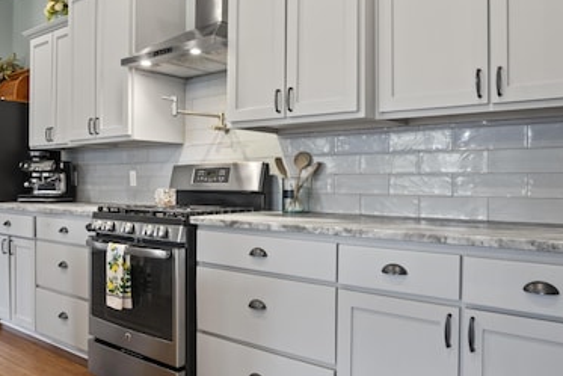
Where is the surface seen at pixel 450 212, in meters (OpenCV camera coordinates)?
(0.74, 0.11, 2.26)

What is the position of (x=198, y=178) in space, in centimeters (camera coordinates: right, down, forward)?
(-51, -6, 313)

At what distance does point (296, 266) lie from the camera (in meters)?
2.04

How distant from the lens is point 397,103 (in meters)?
2.12

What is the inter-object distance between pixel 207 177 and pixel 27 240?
146 centimetres

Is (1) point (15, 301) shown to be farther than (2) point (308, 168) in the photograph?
Yes

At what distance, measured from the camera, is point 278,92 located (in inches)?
96.1

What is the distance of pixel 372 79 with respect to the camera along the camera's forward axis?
2.20 m

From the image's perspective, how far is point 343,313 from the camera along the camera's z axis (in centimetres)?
191

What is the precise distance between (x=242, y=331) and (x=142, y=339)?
601mm

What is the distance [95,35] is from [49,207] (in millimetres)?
1221

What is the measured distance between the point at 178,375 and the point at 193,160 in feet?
4.82

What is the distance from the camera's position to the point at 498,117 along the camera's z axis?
208cm

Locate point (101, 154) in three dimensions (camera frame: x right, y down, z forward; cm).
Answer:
(-145, -27, 414)

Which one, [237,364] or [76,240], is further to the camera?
[76,240]

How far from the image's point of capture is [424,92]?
2051 millimetres

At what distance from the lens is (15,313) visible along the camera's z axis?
366 cm

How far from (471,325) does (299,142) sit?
146 centimetres

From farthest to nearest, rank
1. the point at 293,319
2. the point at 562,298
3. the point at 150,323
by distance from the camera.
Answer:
the point at 150,323 → the point at 293,319 → the point at 562,298

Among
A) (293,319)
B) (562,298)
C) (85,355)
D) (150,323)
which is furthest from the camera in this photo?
(85,355)

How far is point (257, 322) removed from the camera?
2176mm

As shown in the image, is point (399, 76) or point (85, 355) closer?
point (399, 76)

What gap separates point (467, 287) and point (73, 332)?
250 centimetres
